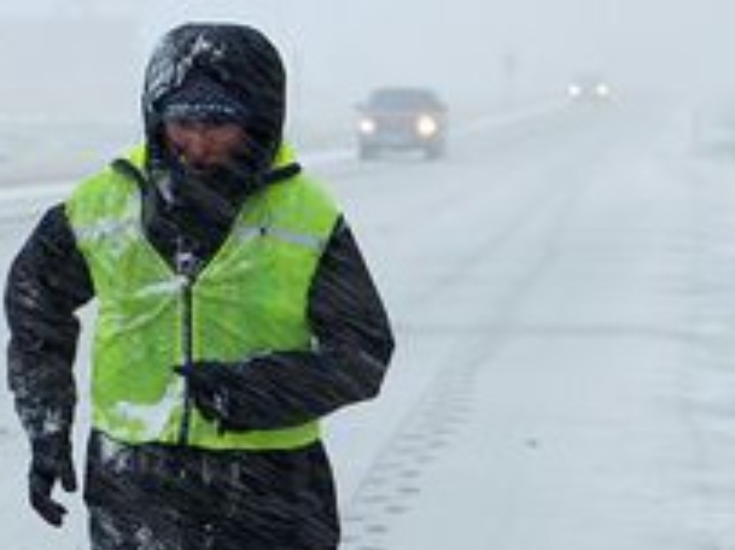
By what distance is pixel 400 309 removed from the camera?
21.0 meters

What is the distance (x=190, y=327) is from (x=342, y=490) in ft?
23.5

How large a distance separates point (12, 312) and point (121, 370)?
27 centimetres

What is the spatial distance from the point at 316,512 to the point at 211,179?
23.9 inches

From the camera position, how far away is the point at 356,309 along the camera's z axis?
4.42 m

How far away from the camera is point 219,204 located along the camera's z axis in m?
4.33

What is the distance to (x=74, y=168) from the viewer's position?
56539mm

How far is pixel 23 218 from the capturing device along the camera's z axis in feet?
107

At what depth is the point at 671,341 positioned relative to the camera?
62.0ft

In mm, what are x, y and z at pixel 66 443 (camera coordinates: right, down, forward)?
(-546, 306, 4654)

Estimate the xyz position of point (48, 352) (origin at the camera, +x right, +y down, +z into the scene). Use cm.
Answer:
(-57, 14, 457)

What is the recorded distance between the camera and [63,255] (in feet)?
14.7

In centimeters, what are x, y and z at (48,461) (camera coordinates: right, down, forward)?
(-57, 33, 456)

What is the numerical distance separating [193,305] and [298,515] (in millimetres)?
403

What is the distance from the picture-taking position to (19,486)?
1141 centimetres

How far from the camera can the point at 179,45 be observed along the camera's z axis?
4.36 metres
